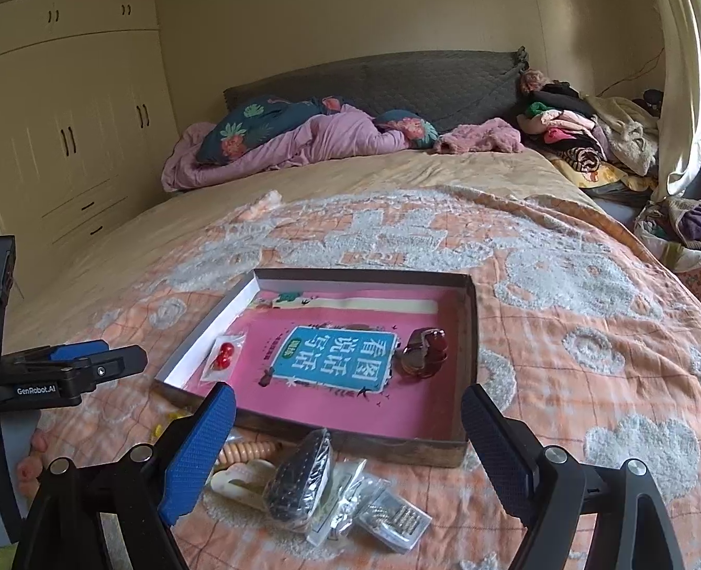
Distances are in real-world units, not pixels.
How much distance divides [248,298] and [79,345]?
0.255m

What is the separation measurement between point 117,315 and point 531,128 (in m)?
1.861

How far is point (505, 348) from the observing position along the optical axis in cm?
29.8

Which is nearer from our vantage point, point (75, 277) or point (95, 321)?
point (95, 321)

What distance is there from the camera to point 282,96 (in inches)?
77.70

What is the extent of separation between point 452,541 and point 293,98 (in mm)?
2379

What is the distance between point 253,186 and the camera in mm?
1264

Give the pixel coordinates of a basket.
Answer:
(690, 237)

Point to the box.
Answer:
[470, 326]

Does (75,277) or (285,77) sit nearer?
(75,277)

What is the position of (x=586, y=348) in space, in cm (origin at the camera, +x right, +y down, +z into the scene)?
(25.2, 6.3, 27.2)

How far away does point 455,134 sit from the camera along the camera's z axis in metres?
1.334

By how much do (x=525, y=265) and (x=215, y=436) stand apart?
1.543 feet

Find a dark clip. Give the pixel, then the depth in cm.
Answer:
(298, 474), 18.7 cm

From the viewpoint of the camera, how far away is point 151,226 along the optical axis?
3.487 ft

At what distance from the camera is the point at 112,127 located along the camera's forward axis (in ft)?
5.770

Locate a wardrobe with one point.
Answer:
[36, 142]

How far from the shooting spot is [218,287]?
0.501 metres

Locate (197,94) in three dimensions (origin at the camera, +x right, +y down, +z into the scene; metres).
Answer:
(-1.323, -1.687, 2.227)

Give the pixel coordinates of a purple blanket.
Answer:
[298, 136]

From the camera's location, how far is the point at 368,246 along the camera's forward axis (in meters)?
0.555

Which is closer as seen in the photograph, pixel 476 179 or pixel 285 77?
pixel 476 179
